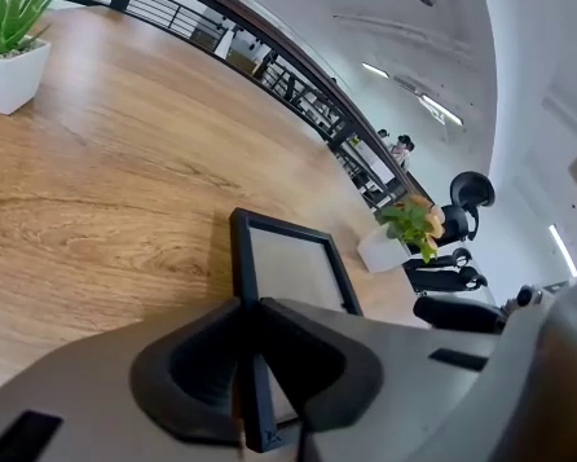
[request] distance from camera to the spot at pixel (137, 74)? Use a full sentence.
[reply] From the viewpoint of this photo, the spot at pixel (137, 74) is 156 mm away.
[request] I want to know how far the spot at pixel (344, 320) is from the camera. Use a full sentence.
[reply] The scene depth at the spot at pixel (344, 320) is 82 mm.
[request] Check which of the spot at pixel (180, 247) and the spot at pixel (294, 44) is farther from the camera. Use a full sentence.
[reply] Of the spot at pixel (180, 247) and the spot at pixel (294, 44), the more remote from the camera is the spot at pixel (294, 44).
[request] Which lies at the greater depth: the spot at pixel (105, 114) or the spot at pixel (349, 263)? Use a full sentence.
[reply] Of the spot at pixel (105, 114) and the spot at pixel (349, 263), the camera is farther from the spot at pixel (349, 263).
[request] Estimate the camera's range to the spot at pixel (211, 39). Use a full sentence.
[reply] The distance between the lens and the spot at pixel (211, 39) is 3157 mm.
